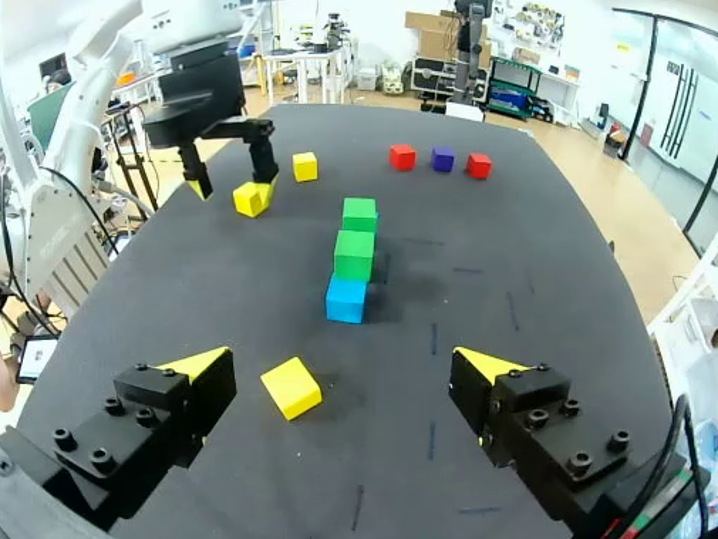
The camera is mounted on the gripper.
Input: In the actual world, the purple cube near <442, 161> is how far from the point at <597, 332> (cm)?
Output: 33.4 centimetres.
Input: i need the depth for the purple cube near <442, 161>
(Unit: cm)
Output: 43.8 centimetres.
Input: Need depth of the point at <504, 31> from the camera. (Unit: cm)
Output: 295.0 centimetres.
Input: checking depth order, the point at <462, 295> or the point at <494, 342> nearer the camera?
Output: The point at <494, 342>.
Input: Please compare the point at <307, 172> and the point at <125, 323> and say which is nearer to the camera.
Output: The point at <125, 323>.
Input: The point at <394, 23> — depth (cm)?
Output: 300.1 centimetres.
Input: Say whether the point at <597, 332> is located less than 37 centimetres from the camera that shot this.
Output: Yep.
